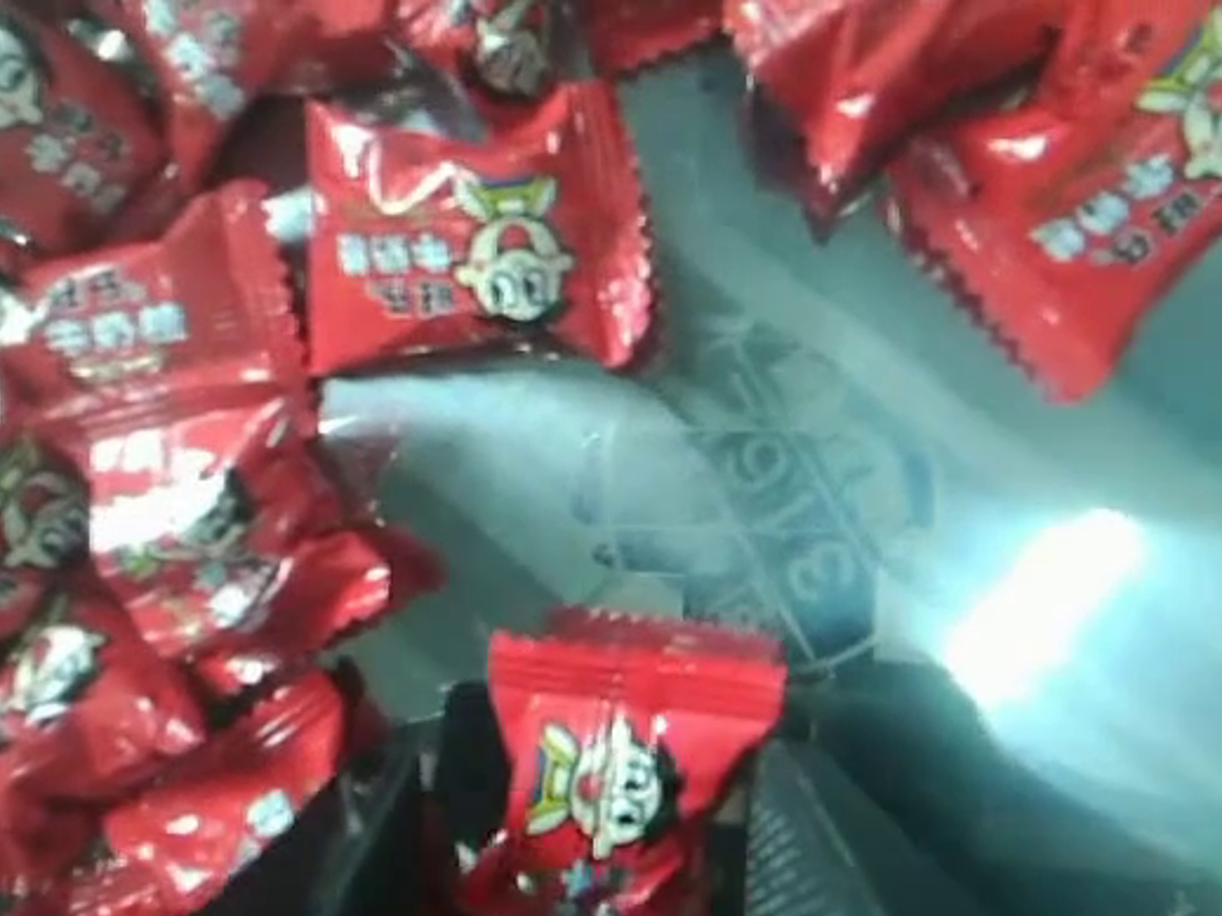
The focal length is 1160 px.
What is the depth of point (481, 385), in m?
0.14
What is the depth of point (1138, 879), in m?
0.13
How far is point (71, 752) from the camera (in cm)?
12.5
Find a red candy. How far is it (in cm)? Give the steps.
Location: (450, 246)
Edges: (314, 231), (641, 223)
Span in pixels = sqrt((641 - 314)^2 + (231 - 223)^2) = 327 px
True span ≈ 3.6 cm
Distance from the camera = focal length * true span / span in pixels = 1160 * 3.6 / 327 = 12.8 cm
